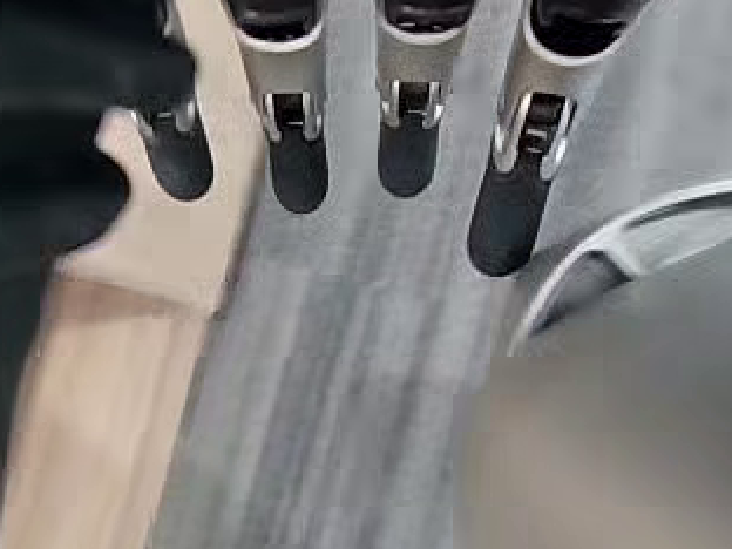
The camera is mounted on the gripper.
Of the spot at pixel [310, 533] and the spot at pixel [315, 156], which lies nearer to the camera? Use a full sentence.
Of the spot at pixel [310, 533] and the spot at pixel [315, 156], the camera is closer to the spot at pixel [315, 156].
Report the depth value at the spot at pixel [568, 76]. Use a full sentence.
The camera is separated from the spot at pixel [568, 76] by 0.143 m.
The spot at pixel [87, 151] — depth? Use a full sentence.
Measured from the camera, the spot at pixel [87, 151] is 0.063 m away.
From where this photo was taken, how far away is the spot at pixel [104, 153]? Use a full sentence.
The estimated depth of the spot at pixel [104, 153] from the camera is 0.066 m.
